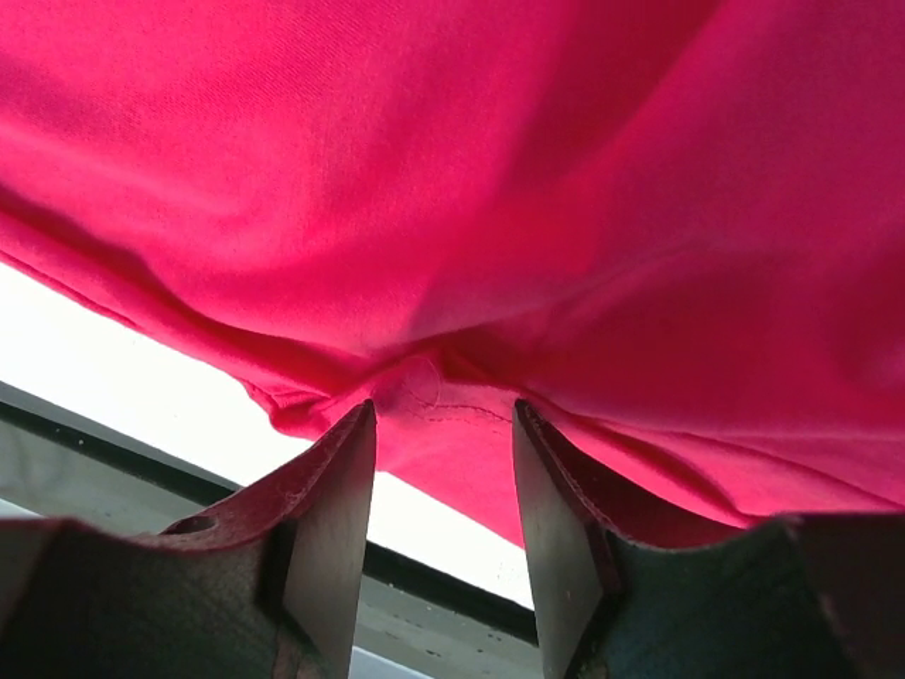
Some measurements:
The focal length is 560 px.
How far does the red cloth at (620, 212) lie from the point of view of this shot? No need to be exact. Answer in a sentence.

In camera coordinates, the red cloth has a depth of 4 inches.

Is the gripper more to the left than the red cloth is? Yes or no?

Yes

